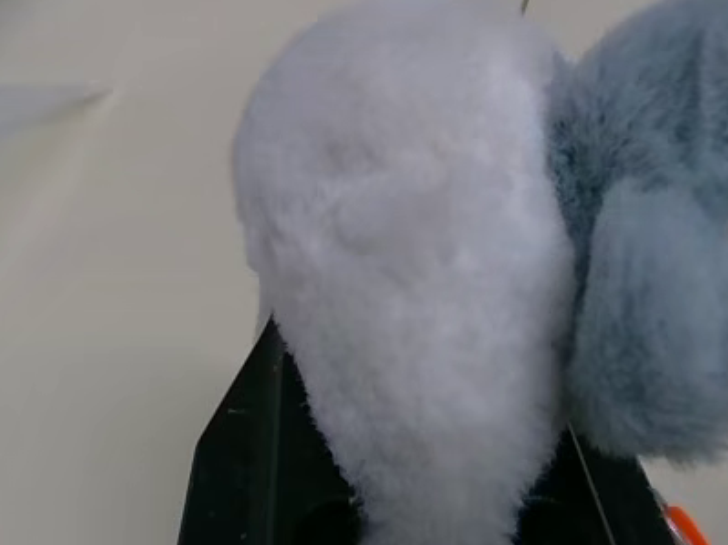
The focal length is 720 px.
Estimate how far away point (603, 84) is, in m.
0.06
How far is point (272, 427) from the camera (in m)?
0.06
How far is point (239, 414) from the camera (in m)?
0.07
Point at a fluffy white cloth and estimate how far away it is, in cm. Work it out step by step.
Position in the image: (409, 245)
Endpoints: (285, 340), (567, 319)
Size in pixels = sqrt((567 - 285)^2 + (340 - 319)^2) = 283 px
Physical size: about 2.5 cm
Distance = focal length * physical size / size in pixels = 720 * 2.5 / 283 = 6.4 cm
